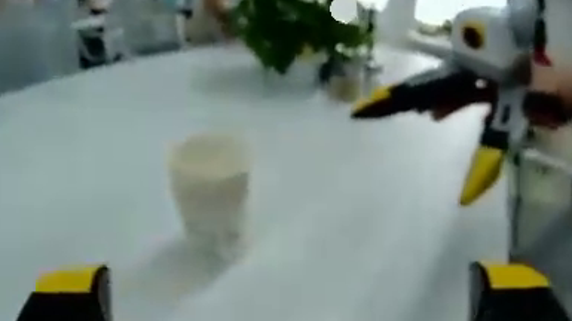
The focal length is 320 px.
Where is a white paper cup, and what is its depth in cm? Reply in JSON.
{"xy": [208, 162], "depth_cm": 28.1}
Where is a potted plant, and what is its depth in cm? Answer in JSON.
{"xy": [284, 24], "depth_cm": 72.4}
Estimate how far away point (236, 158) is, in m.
0.282
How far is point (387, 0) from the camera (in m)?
4.749
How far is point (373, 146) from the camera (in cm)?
57.6
